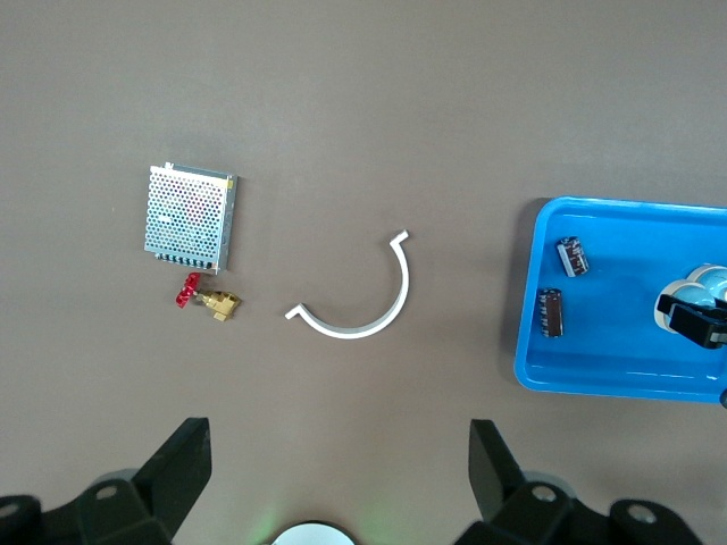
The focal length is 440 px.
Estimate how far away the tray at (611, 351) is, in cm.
59.6
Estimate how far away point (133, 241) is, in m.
0.60
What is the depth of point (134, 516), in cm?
9.4
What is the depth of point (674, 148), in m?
0.56
